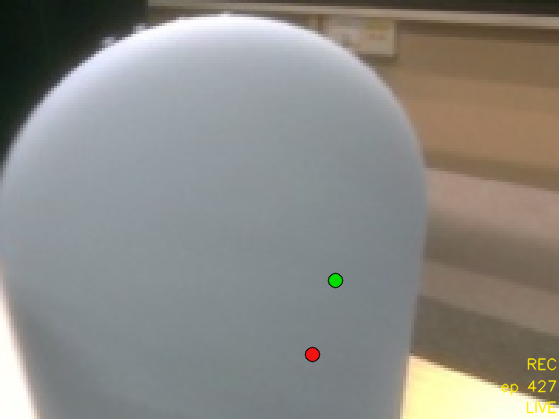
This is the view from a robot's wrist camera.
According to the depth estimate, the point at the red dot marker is eleven centimetres from the camera.
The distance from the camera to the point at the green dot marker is ten centimetres.
